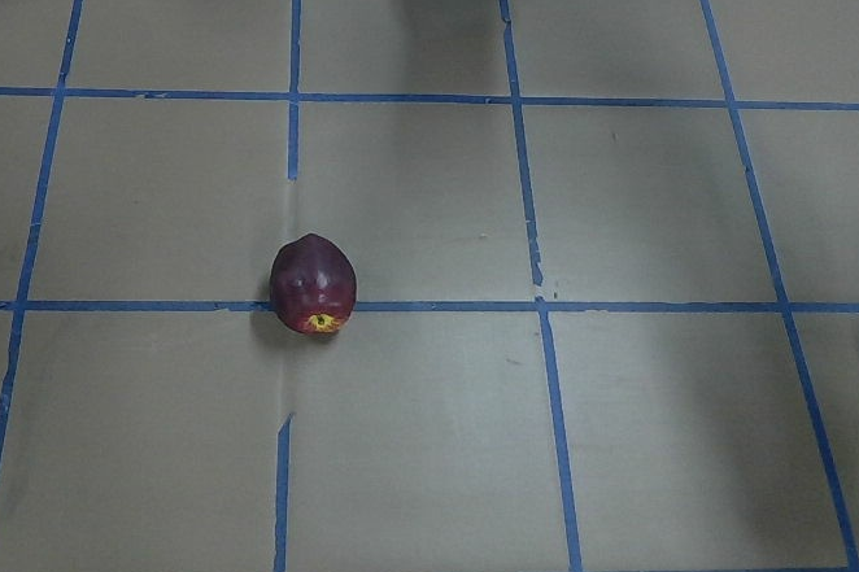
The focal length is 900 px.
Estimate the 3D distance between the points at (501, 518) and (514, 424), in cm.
8.0
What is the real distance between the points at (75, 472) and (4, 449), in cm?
6.5
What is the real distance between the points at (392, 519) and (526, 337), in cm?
20.6
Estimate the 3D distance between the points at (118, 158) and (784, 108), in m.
0.716
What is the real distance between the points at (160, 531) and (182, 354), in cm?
15.2
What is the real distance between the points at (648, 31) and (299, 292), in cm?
53.1
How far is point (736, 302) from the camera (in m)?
0.874
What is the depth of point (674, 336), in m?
0.861
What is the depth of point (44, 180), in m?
0.906
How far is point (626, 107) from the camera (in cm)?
98.6
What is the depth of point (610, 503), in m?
0.776
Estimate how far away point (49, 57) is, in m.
0.983
